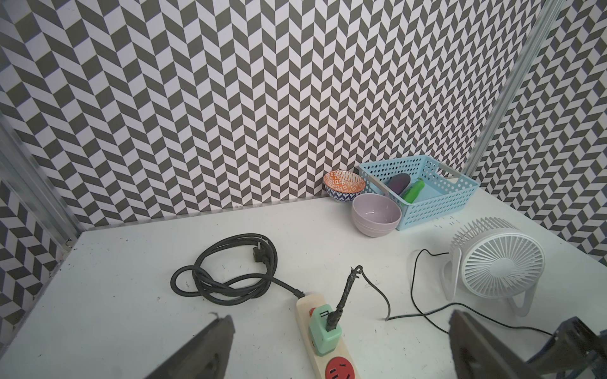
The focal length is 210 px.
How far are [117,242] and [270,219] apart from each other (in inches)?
12.27

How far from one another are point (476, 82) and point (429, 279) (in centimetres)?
61.5

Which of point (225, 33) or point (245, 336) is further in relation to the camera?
point (225, 33)

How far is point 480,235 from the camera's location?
1.173ft

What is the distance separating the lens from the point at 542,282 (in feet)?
1.479

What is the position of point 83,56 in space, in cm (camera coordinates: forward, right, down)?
(34.6, -38.2, -21.9)

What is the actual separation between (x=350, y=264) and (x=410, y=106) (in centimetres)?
47.2

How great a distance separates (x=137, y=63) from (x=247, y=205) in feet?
1.139

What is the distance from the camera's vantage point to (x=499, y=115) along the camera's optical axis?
758 millimetres

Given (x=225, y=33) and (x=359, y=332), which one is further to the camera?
(x=225, y=33)

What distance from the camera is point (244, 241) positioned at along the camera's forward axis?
0.452 meters

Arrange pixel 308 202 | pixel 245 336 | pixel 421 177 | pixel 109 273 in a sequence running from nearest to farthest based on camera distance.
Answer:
pixel 245 336 → pixel 109 273 → pixel 308 202 → pixel 421 177

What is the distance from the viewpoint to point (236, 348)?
303mm

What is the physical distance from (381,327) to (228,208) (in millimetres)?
450

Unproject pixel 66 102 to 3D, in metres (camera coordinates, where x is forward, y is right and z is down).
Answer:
(0.368, -0.435, -0.158)

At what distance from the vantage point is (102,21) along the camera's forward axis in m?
0.334

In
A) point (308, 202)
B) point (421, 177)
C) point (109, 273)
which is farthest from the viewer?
point (421, 177)

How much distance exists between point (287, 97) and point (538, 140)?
795 millimetres

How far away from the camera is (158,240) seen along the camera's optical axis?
44.6 cm

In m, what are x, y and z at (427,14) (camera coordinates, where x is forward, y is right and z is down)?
(0.497, 0.256, -0.408)

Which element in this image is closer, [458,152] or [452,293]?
[452,293]

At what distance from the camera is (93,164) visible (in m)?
0.427

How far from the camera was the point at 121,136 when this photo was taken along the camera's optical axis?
0.421 metres
